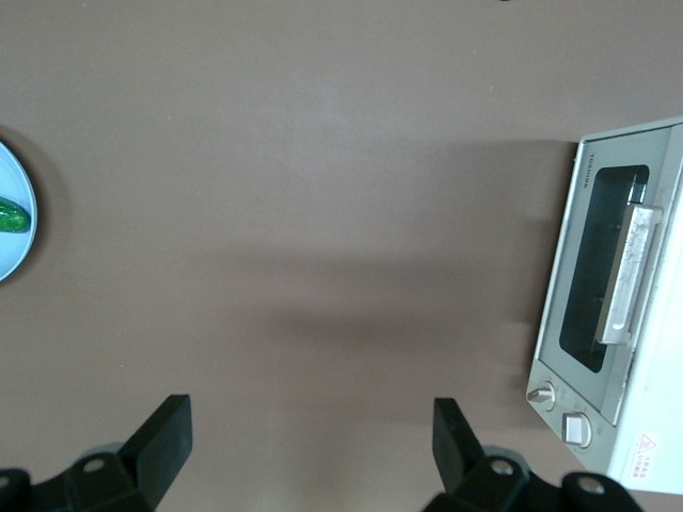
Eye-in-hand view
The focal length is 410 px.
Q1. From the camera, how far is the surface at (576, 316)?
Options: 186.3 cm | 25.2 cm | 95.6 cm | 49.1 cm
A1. 49.1 cm

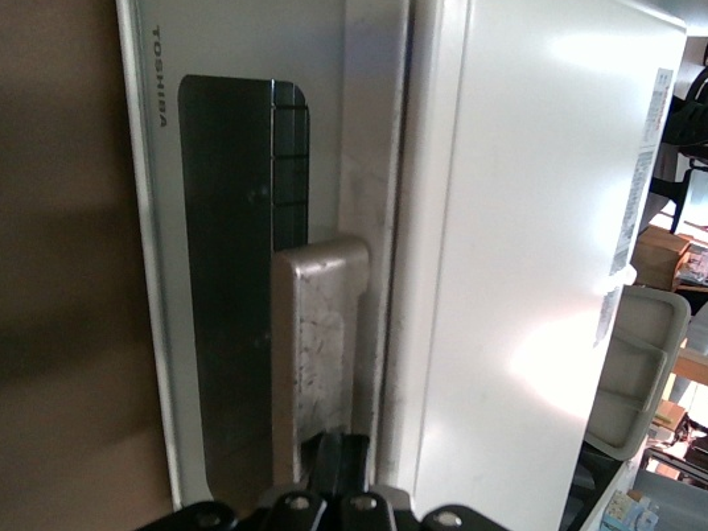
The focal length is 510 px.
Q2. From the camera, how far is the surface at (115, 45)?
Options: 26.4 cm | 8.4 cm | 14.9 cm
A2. 26.4 cm

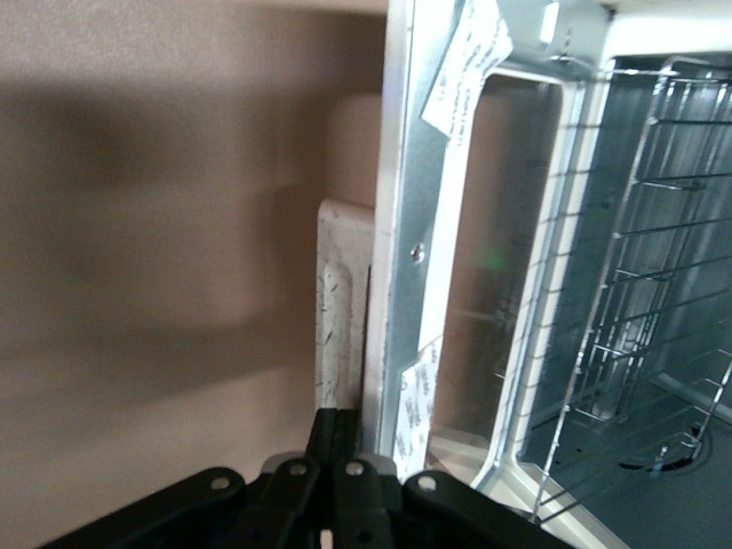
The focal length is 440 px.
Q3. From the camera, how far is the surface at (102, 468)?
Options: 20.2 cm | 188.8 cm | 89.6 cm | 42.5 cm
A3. 20.2 cm

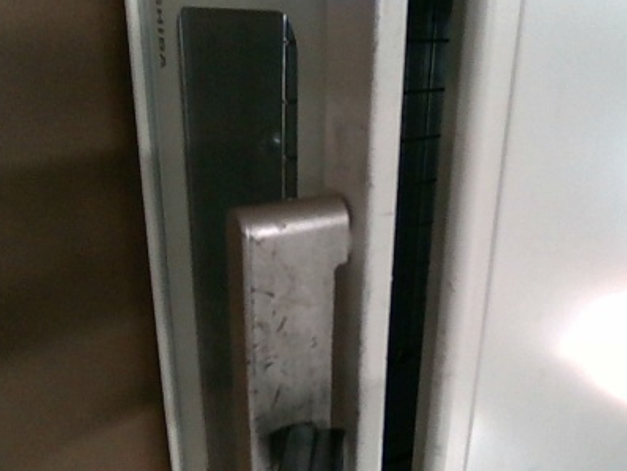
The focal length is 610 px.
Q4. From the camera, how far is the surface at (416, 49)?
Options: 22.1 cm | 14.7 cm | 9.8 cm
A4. 14.7 cm

